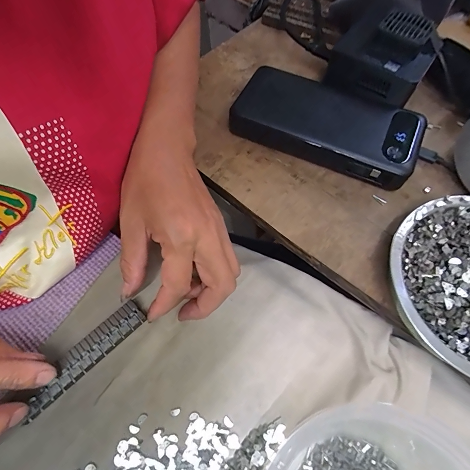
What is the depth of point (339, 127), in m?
0.253
